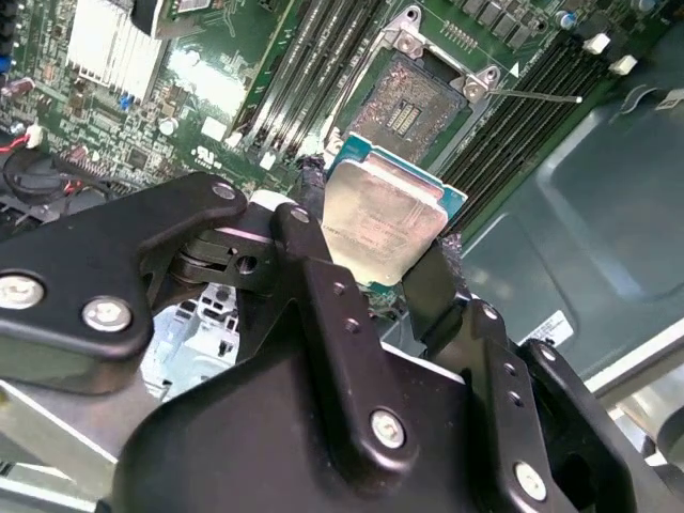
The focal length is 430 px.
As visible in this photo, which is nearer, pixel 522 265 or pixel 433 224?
pixel 433 224

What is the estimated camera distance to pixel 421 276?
0.489 feet

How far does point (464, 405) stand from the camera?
0.280 feet

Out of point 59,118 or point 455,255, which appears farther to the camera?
point 59,118

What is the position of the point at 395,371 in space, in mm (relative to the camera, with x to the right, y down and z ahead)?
(11, 23, 83)

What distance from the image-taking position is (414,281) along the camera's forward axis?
15.2cm

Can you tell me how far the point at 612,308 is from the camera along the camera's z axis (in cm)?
17.9

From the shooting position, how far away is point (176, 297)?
9.8cm

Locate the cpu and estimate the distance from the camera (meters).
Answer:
(385, 219), 0.143 meters

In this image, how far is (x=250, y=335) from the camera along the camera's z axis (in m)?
0.10

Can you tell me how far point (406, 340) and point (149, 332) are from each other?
27.0 cm

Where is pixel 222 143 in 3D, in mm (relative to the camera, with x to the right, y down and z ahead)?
(-74, -70, 269)

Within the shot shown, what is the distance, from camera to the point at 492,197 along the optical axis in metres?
0.28

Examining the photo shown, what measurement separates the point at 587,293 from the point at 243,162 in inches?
8.27

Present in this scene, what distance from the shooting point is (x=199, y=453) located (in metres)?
0.05

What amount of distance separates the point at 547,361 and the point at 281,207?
0.08 meters

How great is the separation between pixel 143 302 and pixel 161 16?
0.494 feet

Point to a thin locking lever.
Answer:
[534, 96]

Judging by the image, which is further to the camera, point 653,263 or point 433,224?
point 653,263
